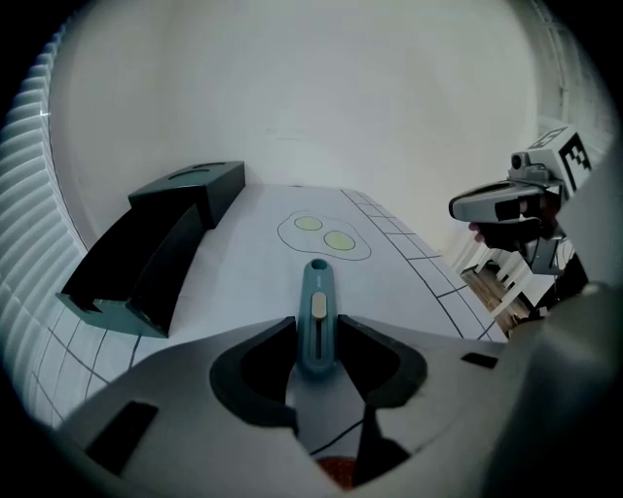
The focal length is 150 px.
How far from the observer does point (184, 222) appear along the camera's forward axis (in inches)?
4.92

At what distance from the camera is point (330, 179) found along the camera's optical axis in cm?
40.7

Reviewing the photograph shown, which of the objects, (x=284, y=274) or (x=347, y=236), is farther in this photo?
(x=347, y=236)

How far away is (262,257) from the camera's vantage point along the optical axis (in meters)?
0.162

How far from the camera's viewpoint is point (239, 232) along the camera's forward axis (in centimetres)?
19.4

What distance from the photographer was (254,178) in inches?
14.31

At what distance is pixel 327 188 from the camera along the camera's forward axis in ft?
1.349

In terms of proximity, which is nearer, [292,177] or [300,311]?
[300,311]

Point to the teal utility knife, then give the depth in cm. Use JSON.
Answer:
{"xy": [316, 312], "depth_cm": 10.3}

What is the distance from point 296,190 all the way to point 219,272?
29.4 cm

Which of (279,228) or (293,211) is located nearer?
(279,228)

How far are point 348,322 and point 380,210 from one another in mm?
312

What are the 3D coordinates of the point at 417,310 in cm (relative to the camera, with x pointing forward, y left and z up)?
(12.5, -10.7, -6.5)

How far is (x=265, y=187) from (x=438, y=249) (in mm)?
976

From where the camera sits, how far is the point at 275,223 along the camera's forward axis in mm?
225

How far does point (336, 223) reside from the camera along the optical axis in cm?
24.9

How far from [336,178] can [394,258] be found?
1.030 ft

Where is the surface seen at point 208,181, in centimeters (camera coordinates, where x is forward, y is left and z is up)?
(16.7, 14.3, 9.1)
